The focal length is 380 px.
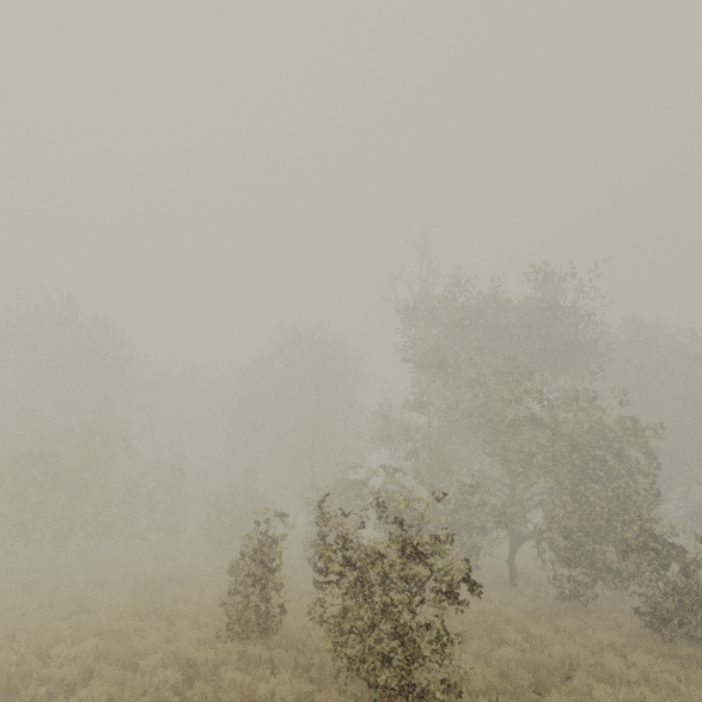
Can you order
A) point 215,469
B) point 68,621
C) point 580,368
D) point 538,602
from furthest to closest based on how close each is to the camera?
point 215,469, point 580,368, point 538,602, point 68,621

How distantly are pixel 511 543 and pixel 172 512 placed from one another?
1903 centimetres

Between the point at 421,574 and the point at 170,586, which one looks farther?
the point at 170,586

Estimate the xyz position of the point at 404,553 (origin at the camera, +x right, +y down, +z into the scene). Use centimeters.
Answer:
(84, 321, 601)

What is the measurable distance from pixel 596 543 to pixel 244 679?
459 inches

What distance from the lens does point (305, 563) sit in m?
18.6

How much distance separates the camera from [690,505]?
21.3 meters

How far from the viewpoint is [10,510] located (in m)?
15.7

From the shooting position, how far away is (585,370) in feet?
57.9

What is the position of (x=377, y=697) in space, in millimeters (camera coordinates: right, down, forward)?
(384, 5207, 5614)

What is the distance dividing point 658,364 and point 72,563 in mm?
34775

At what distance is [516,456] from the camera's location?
14.2 m

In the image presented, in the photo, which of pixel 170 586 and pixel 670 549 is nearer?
pixel 670 549

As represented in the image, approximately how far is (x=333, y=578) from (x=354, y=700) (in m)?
9.46

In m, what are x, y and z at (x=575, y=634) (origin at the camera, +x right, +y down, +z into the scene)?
(6.54, 8.30, 11.19)

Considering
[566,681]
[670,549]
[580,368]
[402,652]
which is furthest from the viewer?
[580,368]

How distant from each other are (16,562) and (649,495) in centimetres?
2522

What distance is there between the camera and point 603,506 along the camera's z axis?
41.5 feet

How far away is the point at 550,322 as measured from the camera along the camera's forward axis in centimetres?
1796

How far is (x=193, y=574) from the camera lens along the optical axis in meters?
15.0
